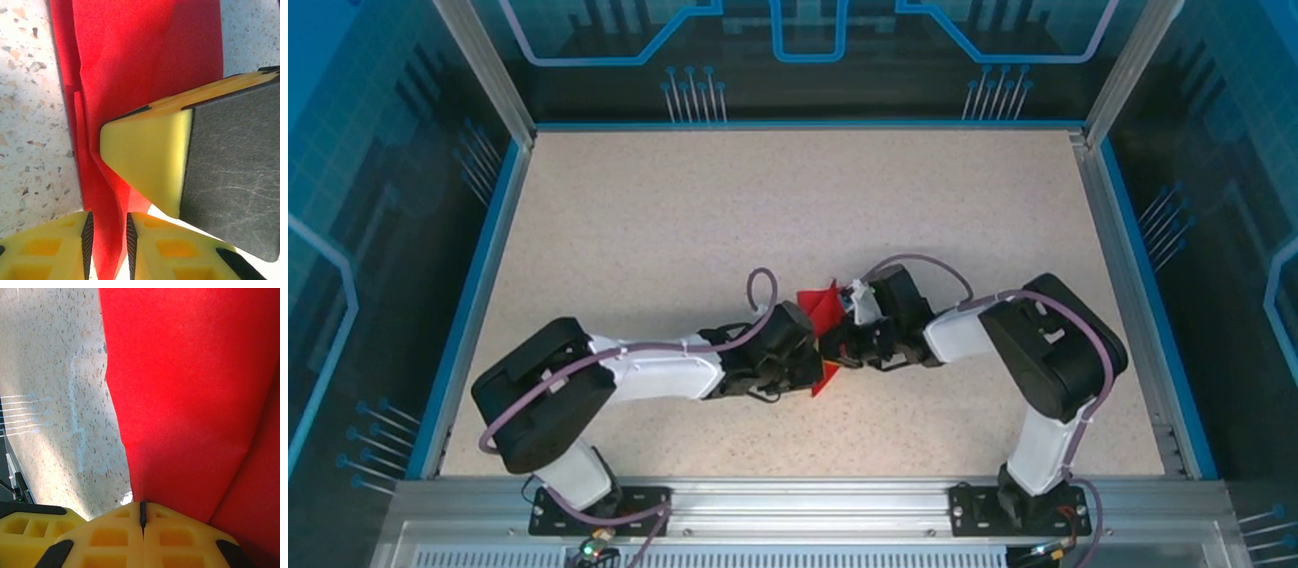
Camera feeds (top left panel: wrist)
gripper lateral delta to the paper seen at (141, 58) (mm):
14 to the right
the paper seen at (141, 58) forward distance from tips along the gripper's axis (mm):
41
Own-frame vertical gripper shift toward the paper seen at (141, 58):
up
